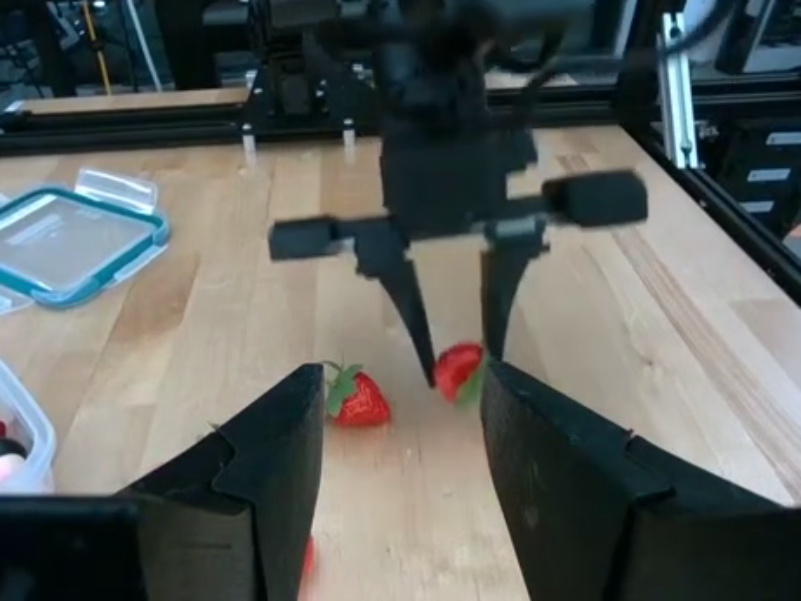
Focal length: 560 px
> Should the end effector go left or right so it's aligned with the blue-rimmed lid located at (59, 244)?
left
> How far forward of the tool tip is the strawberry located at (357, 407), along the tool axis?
around 16.9 cm
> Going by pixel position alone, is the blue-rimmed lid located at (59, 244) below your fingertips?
no
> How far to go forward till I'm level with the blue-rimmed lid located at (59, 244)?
around 35.0 cm
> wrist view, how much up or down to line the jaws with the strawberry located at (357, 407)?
down: 10.6 cm
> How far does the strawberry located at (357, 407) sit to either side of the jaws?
left: 0.7 cm
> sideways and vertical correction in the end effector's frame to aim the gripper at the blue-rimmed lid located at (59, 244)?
left: 25.0 cm, then down: 6.3 cm
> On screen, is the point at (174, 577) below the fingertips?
yes
